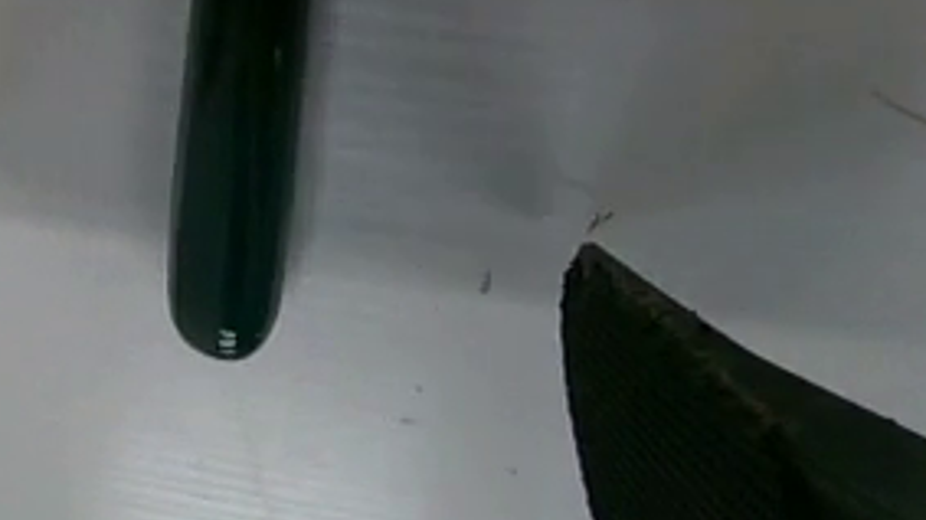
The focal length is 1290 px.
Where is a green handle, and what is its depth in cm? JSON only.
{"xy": [250, 21], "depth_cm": 13.1}
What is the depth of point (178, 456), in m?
0.216
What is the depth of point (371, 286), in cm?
17.2
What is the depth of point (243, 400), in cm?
19.9
